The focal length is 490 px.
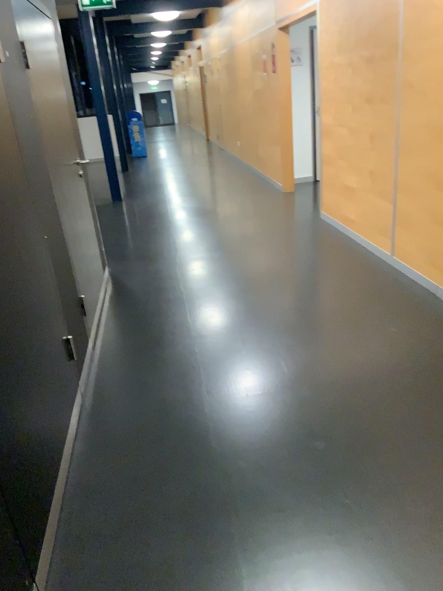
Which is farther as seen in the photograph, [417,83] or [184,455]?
[417,83]

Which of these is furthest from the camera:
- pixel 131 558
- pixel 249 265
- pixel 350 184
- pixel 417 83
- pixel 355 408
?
pixel 350 184

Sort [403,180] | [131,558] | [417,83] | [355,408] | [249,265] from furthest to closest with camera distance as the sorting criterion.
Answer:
[249,265], [403,180], [417,83], [355,408], [131,558]

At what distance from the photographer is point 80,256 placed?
3180mm

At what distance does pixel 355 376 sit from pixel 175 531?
1.21 meters

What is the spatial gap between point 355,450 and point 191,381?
937mm

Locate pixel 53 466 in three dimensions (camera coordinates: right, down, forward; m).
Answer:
(-0.62, 0.66, 1.82)

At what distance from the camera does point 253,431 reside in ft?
7.05

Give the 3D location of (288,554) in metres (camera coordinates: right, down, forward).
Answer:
(0.22, 0.85, 1.57)

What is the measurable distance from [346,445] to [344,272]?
1.97 metres

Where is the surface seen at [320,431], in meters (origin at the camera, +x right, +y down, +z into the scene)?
(0.43, 0.62, 2.11)

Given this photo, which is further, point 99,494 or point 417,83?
point 417,83

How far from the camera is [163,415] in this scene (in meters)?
2.33

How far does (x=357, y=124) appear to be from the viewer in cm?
407

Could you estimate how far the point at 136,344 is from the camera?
119 inches

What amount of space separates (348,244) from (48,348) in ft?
10.2

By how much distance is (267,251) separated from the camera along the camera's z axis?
14.4ft

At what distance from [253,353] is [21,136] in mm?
1623

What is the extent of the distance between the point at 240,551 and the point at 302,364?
1.18 m

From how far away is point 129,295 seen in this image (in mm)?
3777

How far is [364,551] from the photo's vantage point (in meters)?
1.56

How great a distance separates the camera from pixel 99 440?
219cm

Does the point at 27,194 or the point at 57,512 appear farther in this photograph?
the point at 27,194
